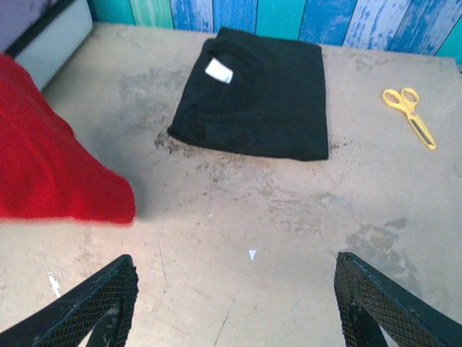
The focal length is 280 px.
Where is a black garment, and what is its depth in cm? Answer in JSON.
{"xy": [268, 113], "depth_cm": 46.0}
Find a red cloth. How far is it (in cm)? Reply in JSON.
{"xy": [52, 178], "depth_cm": 23.0}
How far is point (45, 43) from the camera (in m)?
0.474
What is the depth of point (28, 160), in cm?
21.5
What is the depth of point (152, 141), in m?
0.457
